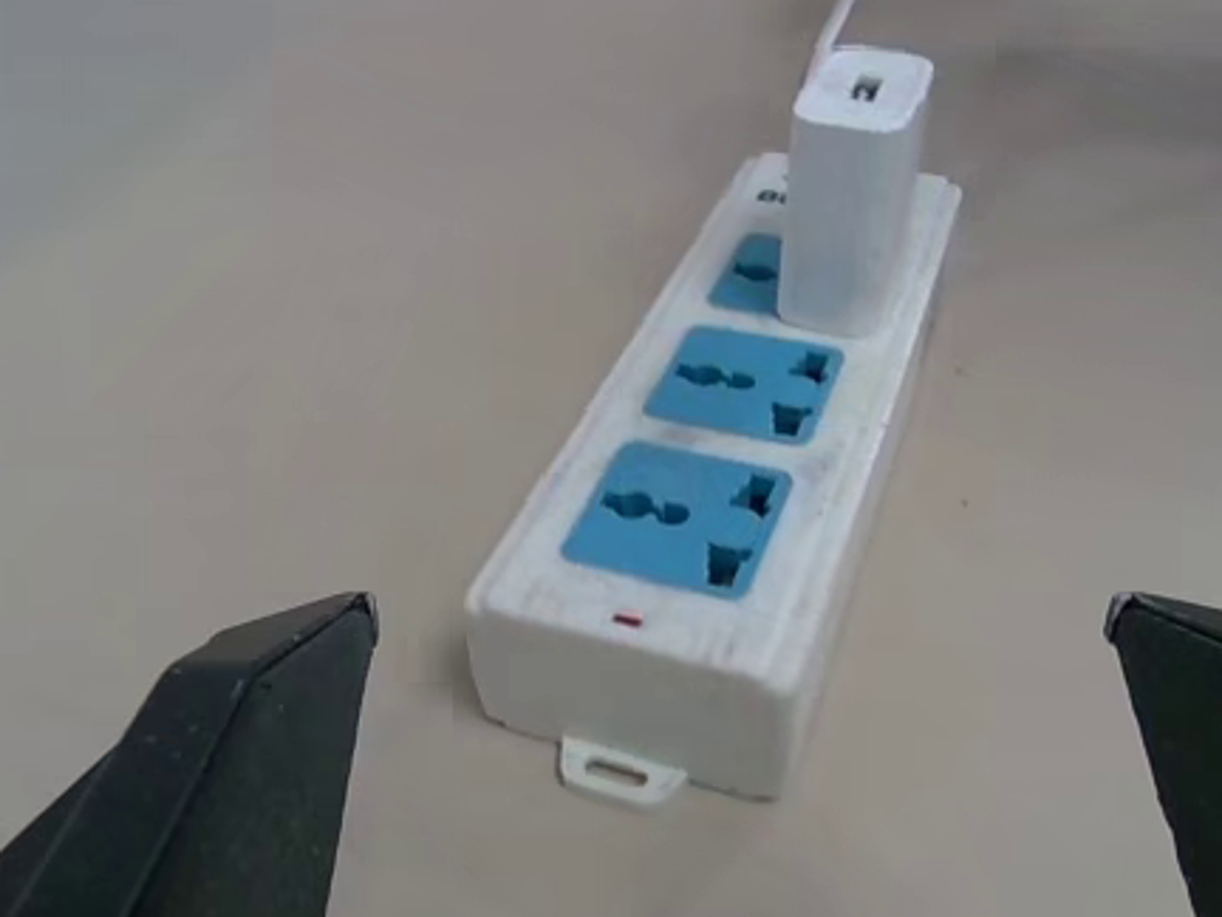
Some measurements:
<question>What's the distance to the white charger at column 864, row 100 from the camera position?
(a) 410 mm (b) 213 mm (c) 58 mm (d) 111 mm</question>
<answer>b</answer>
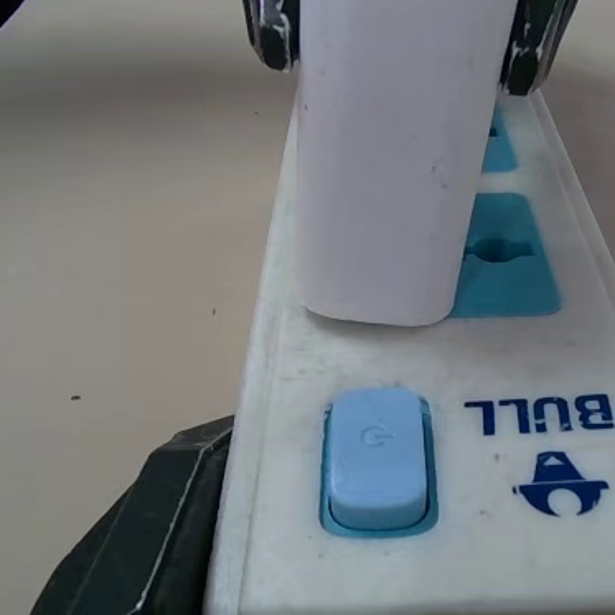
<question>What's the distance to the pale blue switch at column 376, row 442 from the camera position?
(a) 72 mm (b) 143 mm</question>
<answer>a</answer>
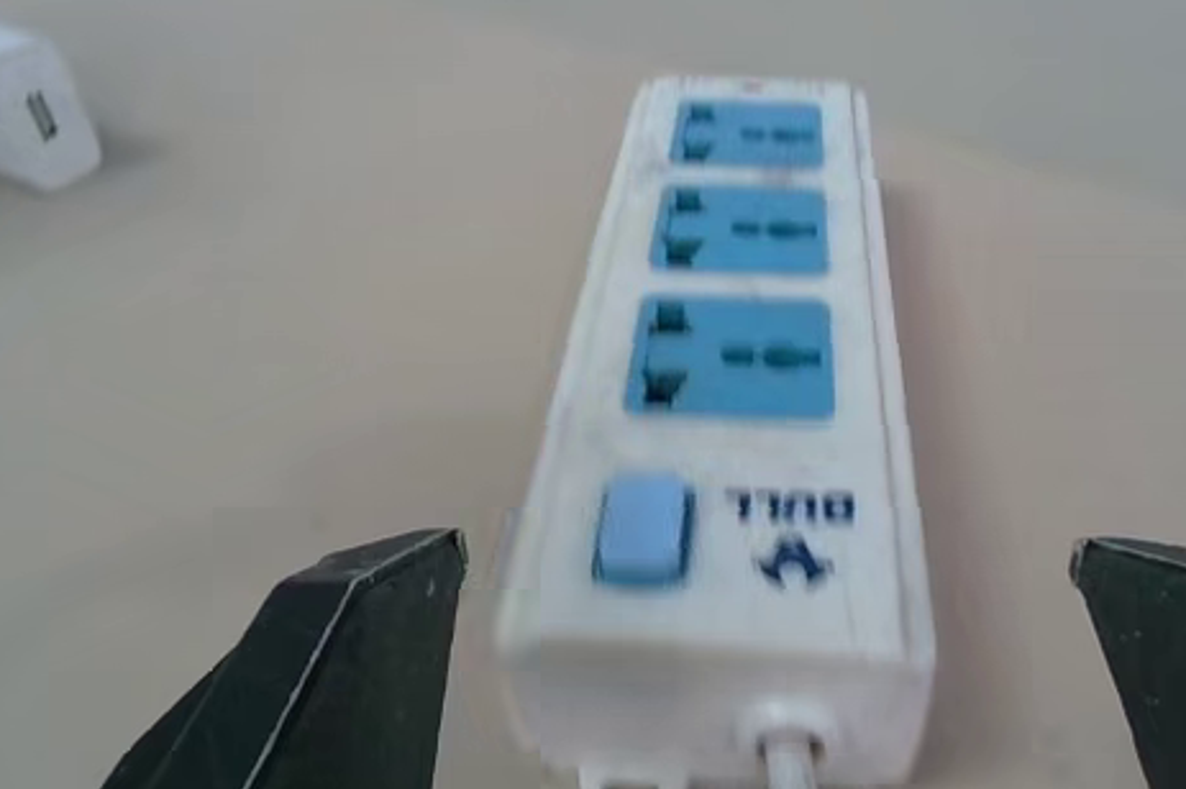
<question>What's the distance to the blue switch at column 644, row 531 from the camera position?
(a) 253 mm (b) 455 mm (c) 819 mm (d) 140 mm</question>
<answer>d</answer>
